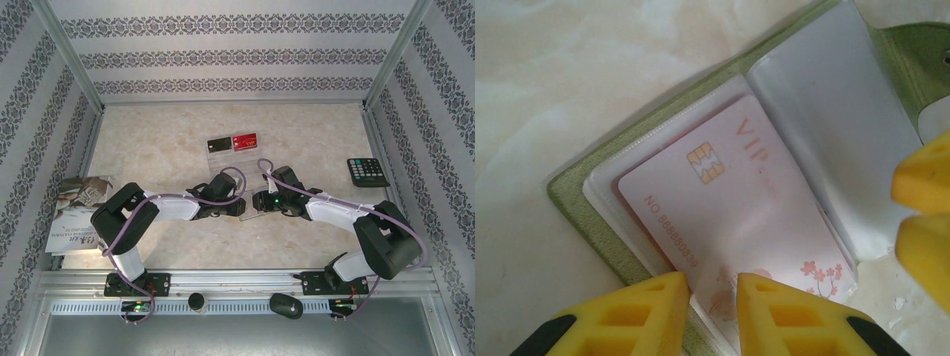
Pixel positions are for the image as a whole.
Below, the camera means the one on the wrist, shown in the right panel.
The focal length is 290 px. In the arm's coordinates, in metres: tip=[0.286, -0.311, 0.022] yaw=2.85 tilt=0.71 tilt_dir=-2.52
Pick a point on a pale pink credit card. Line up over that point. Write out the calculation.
Pale pink credit card: at (727, 200)
Where the gripper would land: (709, 286)
Error right in the picture ≈ 0.004 m
Error up in the picture ≈ 0.028 m
Picture right, in the arm's axes = (cos(yaw), sin(yaw)) = (cos(2.85), sin(2.85)) = (-0.958, 0.287)
Picture up, in the arm's axes = (-sin(yaw), cos(yaw)) = (-0.287, -0.958)
Move = error right * picture right + error up * picture up = 0.004 * (-0.958, 0.287) + 0.028 * (-0.287, -0.958) = (-0.012, -0.026) m
Goal = tip + move = (0.286, -0.311) + (-0.012, -0.026) = (0.274, -0.337) m
Distance to move = sqrt((-0.012)^2 + (-0.026)^2) = 0.029 m
Lined up before the move (within 0.02 m)? 0.029 >= 0.02, so no
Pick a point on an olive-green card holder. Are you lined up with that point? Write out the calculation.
Olive-green card holder: at (575, 204)
Where the gripper would land: (709, 286)
Error right in the picture ≈ -0.040 m
Error up in the picture ≈ 0.027 m
Picture right, in the arm's axes = (cos(yaw), sin(yaw)) = (cos(2.85), sin(2.85)) = (-0.958, 0.287)
Picture up, in the arm's axes = (-sin(yaw), cos(yaw)) = (-0.287, -0.958)
Move = error right * picture right + error up * picture up = -0.040 * (-0.958, 0.287) + 0.027 * (-0.287, -0.958) = (0.031, -0.037) m
Goal = tip + move = (0.286, -0.311) + (0.031, -0.037) = (0.317, -0.348) m
Distance to move = sqrt(0.031^2 + (-0.037)^2) = 0.048 m
Lined up (within 0.02 m)? 0.048 >= 0.02, so no
